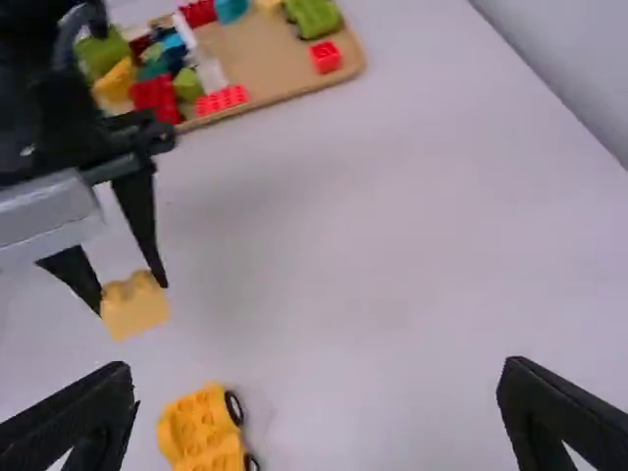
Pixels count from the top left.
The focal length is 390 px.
Do we move right or left to line up with the yellow block?
A) right B) left
Answer:
B
